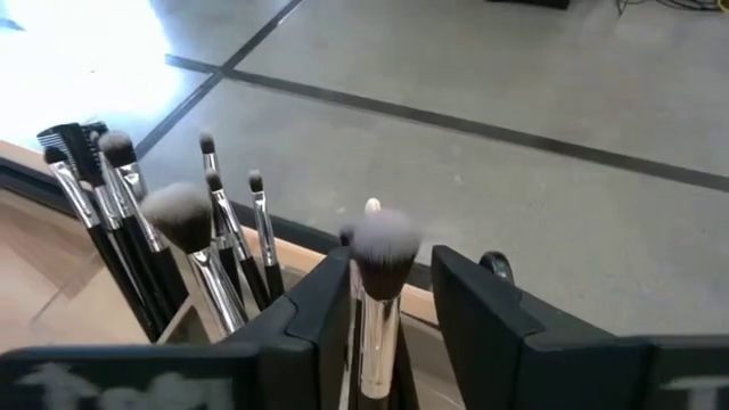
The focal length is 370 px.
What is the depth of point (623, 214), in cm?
123.5
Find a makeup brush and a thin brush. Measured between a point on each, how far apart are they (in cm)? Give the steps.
Makeup brush: at (175, 206), depth ≈ 13.7 cm
Thin brush: at (267, 238), depth ≈ 15.1 cm
Difference across the image ≈ 3.3 cm
Depth difference = 15.1 − 13.7 = 1.4 cm
Distance = √(difference across the image² + depth difference²) = √(3.3² + 1.4²) = 3.6 cm
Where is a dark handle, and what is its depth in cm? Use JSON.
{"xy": [153, 330], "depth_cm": 16.9}
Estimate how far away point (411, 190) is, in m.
1.34
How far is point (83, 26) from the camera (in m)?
2.20
